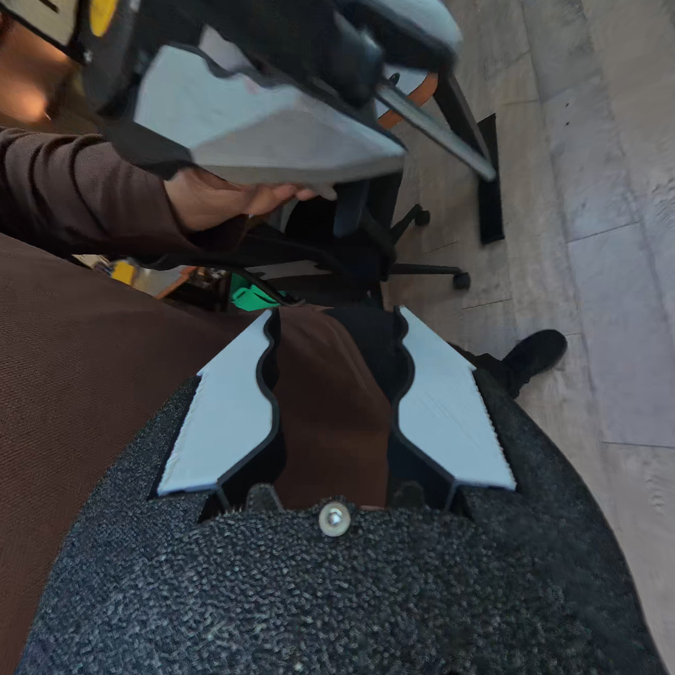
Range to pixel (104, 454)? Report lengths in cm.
It's roughly 15.2 cm from the lens.
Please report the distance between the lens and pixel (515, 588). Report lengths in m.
Approximately 0.043 m.
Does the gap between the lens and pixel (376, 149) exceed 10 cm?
no
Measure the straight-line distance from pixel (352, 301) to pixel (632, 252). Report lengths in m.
I get 0.799 m.
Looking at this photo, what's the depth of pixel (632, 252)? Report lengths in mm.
Approximately 790 mm.
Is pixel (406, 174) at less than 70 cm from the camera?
no
